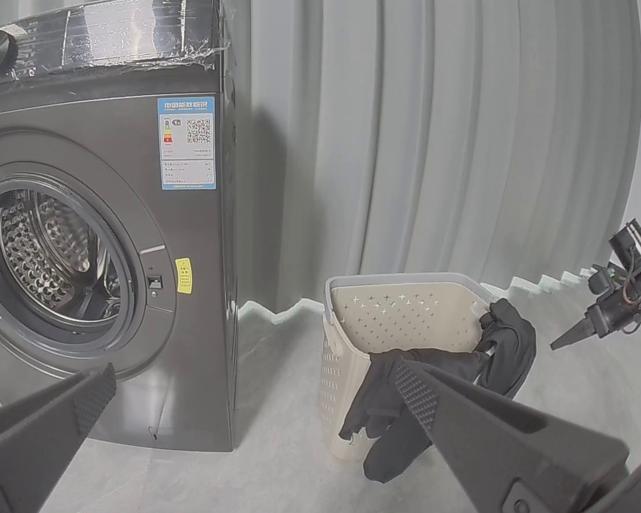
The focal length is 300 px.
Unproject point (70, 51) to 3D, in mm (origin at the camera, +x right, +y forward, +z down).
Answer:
(-281, 215, -237)

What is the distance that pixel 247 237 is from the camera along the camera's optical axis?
3.229ft

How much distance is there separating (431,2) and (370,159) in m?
0.580

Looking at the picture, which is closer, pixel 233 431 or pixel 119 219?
pixel 119 219

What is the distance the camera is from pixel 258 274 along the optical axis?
1.080 m

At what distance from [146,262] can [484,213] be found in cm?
123.2

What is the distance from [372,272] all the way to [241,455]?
78.2cm

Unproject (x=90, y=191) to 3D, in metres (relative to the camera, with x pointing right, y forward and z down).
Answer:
(-0.301, 0.312, -0.081)

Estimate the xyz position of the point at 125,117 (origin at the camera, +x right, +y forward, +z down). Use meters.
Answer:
(-0.223, 0.275, -0.161)

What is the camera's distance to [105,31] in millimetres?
221

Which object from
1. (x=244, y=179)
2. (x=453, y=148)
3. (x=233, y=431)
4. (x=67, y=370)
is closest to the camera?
(x=67, y=370)

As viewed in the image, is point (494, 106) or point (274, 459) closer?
point (274, 459)

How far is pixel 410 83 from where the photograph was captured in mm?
875

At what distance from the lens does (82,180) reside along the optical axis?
0.303m

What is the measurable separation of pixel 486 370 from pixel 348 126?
2.472ft

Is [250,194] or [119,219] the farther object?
[250,194]

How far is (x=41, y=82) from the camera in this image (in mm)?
220

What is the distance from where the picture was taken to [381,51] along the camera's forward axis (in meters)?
0.806

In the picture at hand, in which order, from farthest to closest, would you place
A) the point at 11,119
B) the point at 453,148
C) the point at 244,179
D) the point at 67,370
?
the point at 453,148, the point at 244,179, the point at 67,370, the point at 11,119

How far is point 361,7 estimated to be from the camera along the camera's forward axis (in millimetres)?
725

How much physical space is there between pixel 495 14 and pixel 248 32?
889mm

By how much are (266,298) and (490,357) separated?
769 millimetres

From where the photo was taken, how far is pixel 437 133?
3.311 ft
